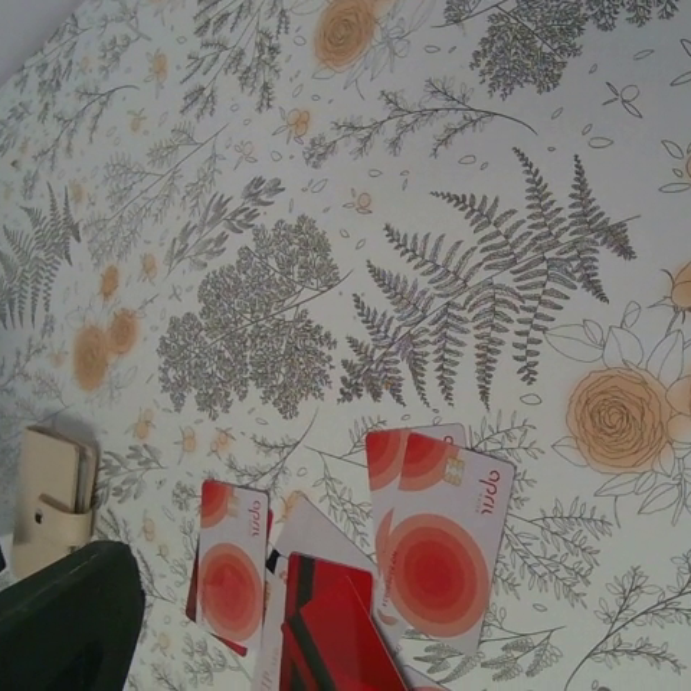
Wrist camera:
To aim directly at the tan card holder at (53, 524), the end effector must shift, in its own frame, down.
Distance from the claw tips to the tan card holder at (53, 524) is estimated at 41.8 cm.
